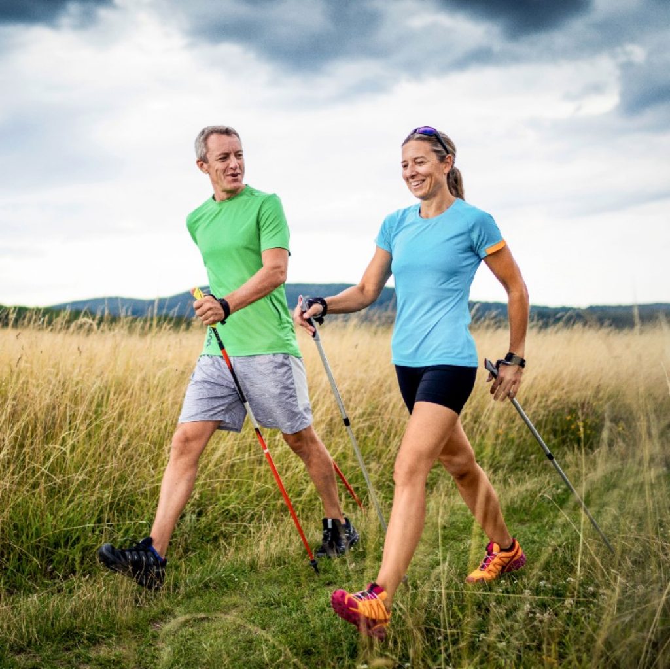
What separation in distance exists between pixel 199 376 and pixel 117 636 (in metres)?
1.57

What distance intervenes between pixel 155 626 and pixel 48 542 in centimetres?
130

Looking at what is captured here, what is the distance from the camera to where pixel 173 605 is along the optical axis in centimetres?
425

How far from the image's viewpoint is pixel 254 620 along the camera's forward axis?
4.05m

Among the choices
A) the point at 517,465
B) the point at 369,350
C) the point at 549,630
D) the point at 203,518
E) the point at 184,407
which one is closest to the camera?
the point at 549,630

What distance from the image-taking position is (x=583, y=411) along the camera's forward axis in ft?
31.4

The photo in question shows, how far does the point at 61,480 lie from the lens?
5273 millimetres

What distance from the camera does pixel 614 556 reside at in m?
4.24

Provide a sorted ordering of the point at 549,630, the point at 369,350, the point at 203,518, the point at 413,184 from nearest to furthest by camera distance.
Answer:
the point at 549,630 < the point at 413,184 < the point at 203,518 < the point at 369,350

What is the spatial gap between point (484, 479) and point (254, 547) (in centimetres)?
171

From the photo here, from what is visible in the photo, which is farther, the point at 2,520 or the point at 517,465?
the point at 517,465

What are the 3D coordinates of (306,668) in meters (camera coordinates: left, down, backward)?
(0.12, 1.46, -3.30)

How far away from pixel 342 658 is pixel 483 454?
4.69 m

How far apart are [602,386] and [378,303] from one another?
25.4 feet

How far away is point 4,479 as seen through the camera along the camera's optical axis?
5.12 m

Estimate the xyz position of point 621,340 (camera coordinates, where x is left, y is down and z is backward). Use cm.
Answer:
(-304, 6, -804)

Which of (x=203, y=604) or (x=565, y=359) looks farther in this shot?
(x=565, y=359)

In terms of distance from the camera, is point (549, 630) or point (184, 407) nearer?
point (549, 630)

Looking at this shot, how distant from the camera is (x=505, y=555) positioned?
4.35 metres

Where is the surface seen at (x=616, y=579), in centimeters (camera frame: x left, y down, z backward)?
(-142, 124, -383)

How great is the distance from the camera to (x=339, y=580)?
4.66m

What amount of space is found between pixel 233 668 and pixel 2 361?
12.8 ft

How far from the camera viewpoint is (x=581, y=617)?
10.8 ft
